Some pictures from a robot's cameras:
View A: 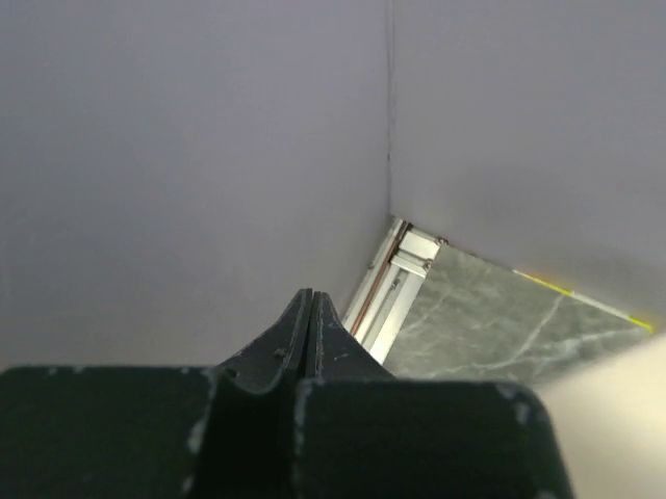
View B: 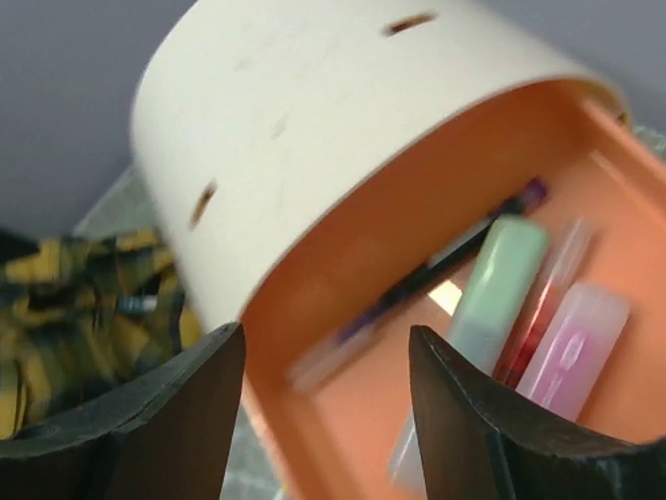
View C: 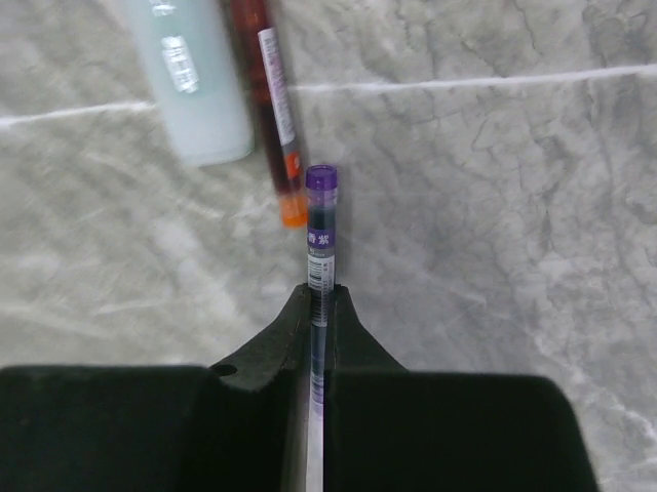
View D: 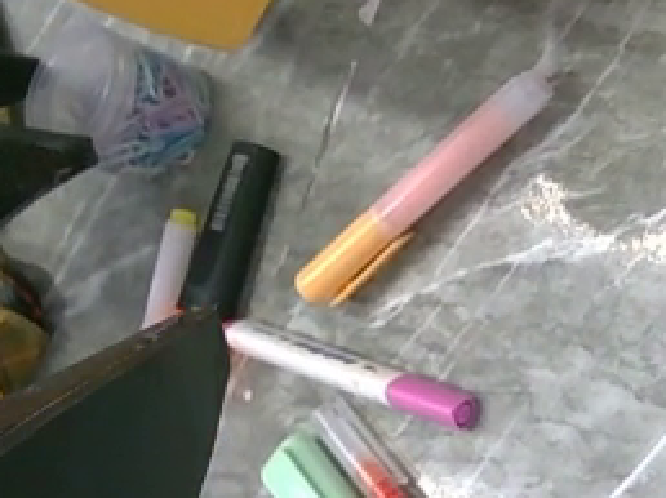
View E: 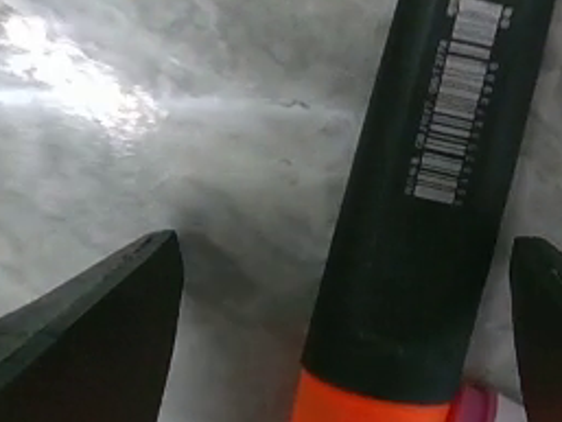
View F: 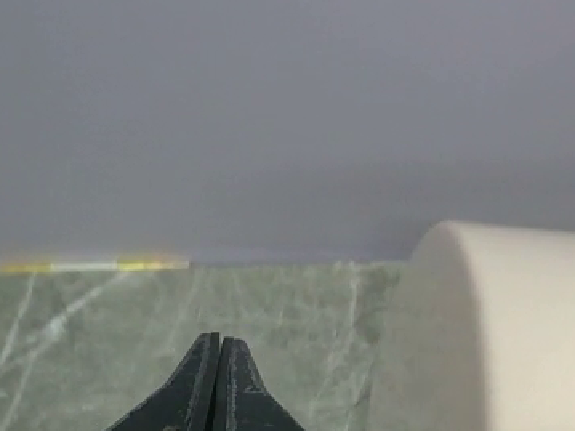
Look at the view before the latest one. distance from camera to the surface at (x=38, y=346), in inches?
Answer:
3.9
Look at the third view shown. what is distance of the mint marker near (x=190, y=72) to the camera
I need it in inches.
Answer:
3.9
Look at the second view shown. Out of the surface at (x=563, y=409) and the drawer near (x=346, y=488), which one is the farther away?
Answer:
drawer near (x=346, y=488)
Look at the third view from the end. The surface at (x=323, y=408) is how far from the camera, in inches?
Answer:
14.9
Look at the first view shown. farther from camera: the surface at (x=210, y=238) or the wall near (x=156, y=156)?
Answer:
surface at (x=210, y=238)
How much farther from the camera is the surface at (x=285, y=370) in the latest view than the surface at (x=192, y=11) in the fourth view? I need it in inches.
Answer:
4.4
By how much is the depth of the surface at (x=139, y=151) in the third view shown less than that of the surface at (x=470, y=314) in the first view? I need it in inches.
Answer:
9.3
